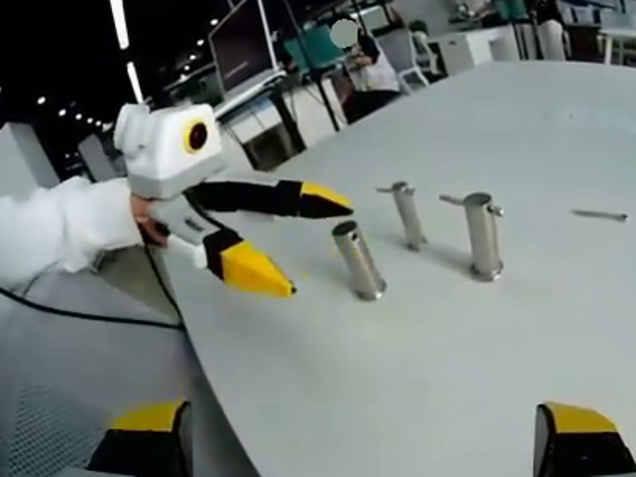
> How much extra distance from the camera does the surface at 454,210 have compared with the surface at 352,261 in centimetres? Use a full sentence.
Subtracting the depth of the surface at 352,261 from that of the surface at 454,210 gives 6.9 cm.
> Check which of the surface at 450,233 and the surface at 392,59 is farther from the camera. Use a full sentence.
Between the surface at 450,233 and the surface at 392,59, the more distant from the lens is the surface at 392,59.
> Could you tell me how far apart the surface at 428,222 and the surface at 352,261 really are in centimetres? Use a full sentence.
The vector from the surface at 428,222 to the surface at 352,261 has a length of 11.2 cm.
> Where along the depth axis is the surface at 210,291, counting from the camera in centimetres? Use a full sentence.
The surface at 210,291 lies at roughly 37.7 cm from the camera.
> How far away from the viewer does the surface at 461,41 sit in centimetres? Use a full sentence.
The surface at 461,41 lies at roughly 275.1 cm from the camera.
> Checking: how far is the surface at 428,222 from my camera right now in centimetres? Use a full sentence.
The surface at 428,222 has a depth from the camera of 30.8 cm.
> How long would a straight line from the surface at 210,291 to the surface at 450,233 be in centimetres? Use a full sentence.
The 3D distance between the surface at 210,291 and the surface at 450,233 comes to 27.3 cm.
